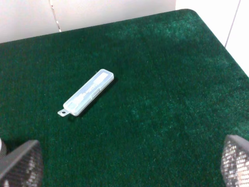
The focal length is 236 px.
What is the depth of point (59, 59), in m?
0.584
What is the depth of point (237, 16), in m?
0.562
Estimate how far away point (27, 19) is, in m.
0.669
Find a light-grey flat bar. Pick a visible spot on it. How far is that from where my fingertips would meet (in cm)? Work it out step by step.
Where the fingertips would meet: at (130, 152), depth ≈ 12.0 cm
Light-grey flat bar: at (86, 92), depth ≈ 48.6 cm
Forward = object depth − fingertip depth = 48.6 − 12.0 = 36.6 cm
Right of the fingertips ≈ -8.1 cm
Down from the fingertips ≈ -3.2 cm
Distance = √(forward² + right² + down²) = √(36.6² + (-8.1)² + (-3.2)²) = 37.6 cm
